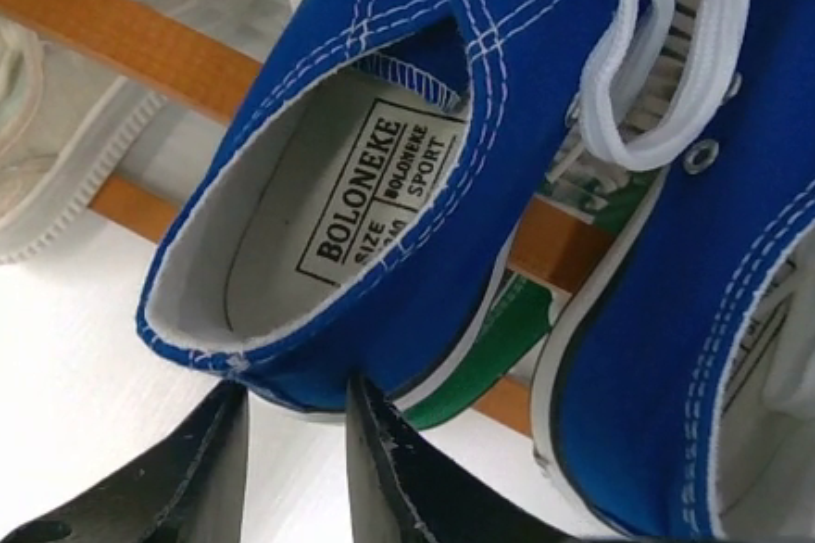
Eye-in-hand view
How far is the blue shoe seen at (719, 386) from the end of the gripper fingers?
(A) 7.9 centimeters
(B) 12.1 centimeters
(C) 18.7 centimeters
(A) 7.9 centimeters
